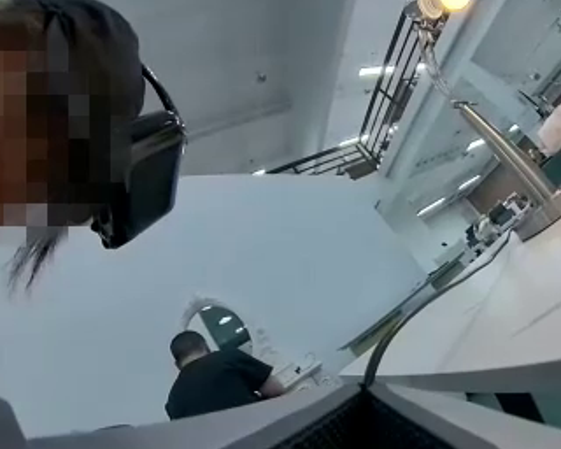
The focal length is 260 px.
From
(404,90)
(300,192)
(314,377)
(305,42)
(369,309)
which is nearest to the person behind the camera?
(314,377)

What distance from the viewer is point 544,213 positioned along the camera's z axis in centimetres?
23.1

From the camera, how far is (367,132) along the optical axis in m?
5.167

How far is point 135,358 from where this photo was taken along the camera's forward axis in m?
1.717

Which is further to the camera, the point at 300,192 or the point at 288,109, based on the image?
the point at 288,109

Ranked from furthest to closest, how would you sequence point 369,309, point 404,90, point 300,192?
point 404,90 → point 300,192 → point 369,309

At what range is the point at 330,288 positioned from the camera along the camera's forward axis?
1999 millimetres

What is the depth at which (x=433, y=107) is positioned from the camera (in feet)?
9.853

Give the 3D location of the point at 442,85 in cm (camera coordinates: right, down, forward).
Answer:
(26.1, -25.4, 37.9)

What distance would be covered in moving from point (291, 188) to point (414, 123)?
228.9 cm

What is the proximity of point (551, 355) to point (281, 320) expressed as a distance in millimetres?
1937

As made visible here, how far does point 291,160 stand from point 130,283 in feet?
21.319

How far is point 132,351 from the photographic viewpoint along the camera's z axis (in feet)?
5.710

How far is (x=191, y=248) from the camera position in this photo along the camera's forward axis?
2.176m

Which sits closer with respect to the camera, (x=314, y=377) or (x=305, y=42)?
(x=314, y=377)

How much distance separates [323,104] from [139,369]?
18.411ft

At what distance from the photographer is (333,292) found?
1986 mm

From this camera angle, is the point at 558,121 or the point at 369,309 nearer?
the point at 558,121

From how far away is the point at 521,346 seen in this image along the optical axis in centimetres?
7.2

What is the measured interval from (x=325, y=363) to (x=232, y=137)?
5.896 metres

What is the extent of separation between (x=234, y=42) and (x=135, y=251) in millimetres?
4388

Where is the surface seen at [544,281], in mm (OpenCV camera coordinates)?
(161, 33, 109)

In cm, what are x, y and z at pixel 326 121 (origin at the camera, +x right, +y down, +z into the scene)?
(95.7, -234.3, 589.8)
